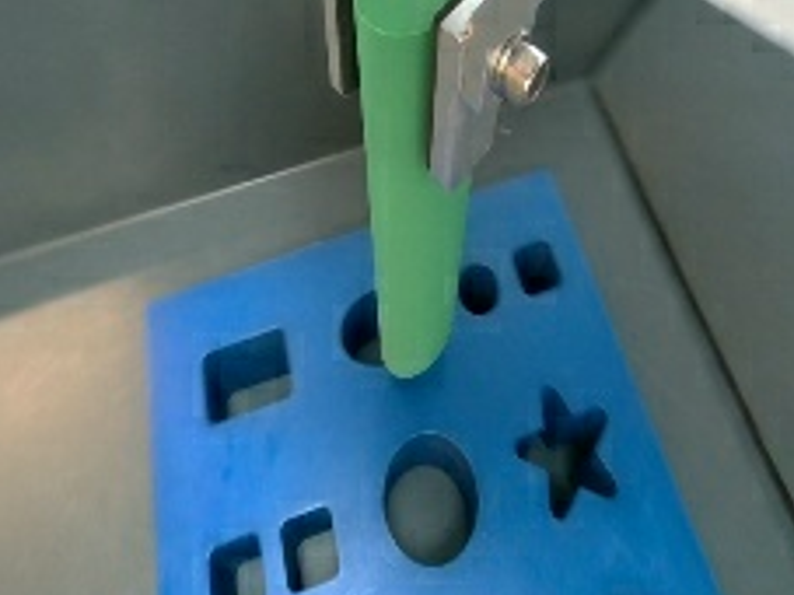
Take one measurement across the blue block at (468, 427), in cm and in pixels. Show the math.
Actual span ≈ 23.5 cm
Edge pixels: (156, 441), (649, 420)
Apparent span = √((649 − 156)² + (441 − 420)²) = 493 px
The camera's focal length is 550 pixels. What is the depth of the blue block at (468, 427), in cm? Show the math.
Distance = focal length × actual span ÷ apparent span = 550 × 23.5 ÷ 493 = 26.2 cm
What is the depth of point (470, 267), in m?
0.294
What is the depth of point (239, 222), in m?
0.366
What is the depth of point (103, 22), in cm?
30.1
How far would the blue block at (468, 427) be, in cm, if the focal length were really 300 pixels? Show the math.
Distance = focal length × actual span ÷ apparent span = 300 × 23.5 ÷ 493 = 14.3 cm
